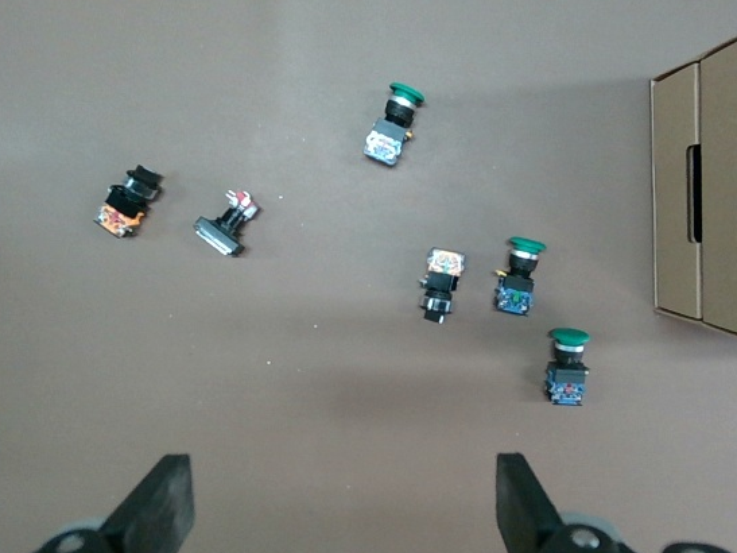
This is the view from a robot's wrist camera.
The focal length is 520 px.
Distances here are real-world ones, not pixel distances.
[request] how far pixel (441,51) from pixel (305,420)
[reply] approx. 428 mm
[request] Guess how far pixel (412,398) is from the lens.
[reply] approx. 585 mm
[request] Tell me the distance from the viewpoint to pixel (26,61).
[reply] approx. 564 mm
[request] What is the distance between the camera and pixel (441,51)?
[reply] approx. 545 mm
[request] Estimate how far from the lens pixel (224,239) is.
[reply] approx. 550 mm
[request] closer to camera: pixel (214,483) or pixel (690,180)?
[reply] pixel (690,180)
[request] What's the depth of pixel (305,420) in this frame?
[reply] approx. 593 mm
